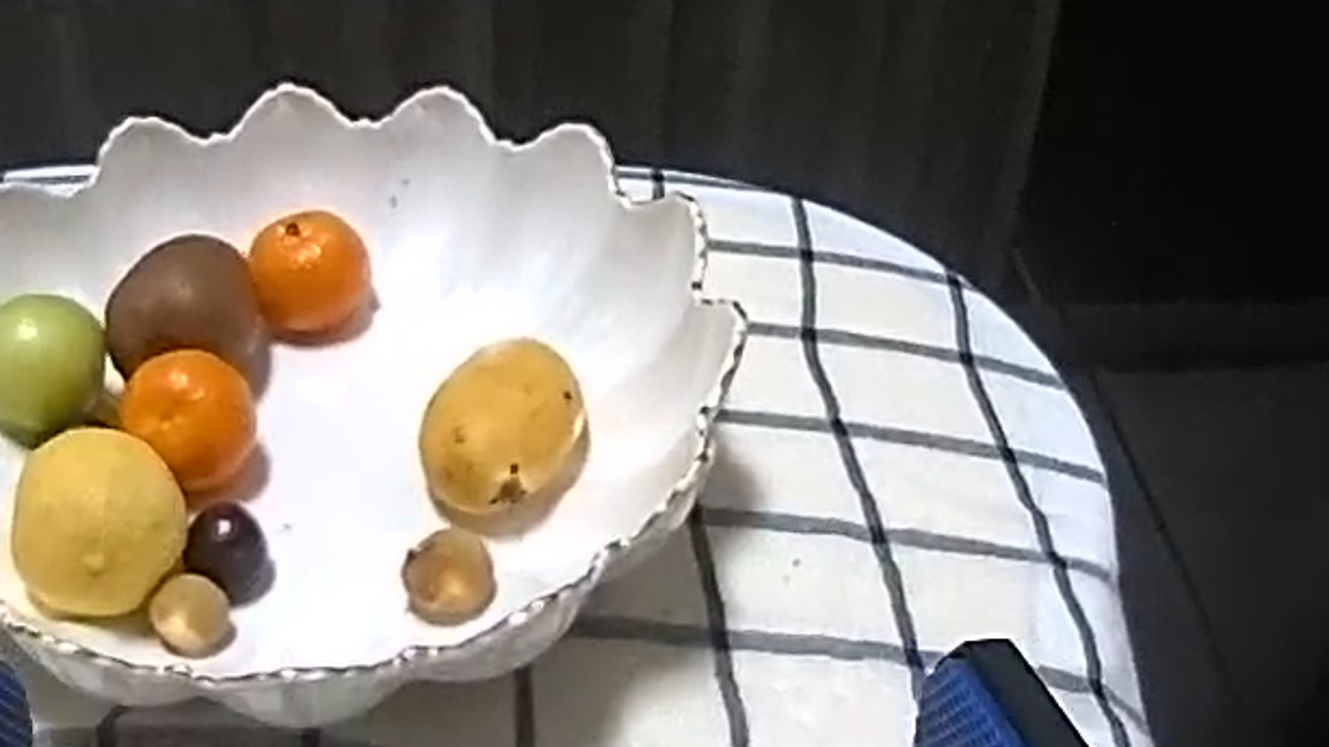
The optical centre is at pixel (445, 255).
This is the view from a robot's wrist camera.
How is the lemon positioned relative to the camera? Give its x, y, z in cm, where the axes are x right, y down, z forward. (-10.8, 6.4, 36.8)
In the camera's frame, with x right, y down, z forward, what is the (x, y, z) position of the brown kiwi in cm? (-9.9, 0.2, 45.3)
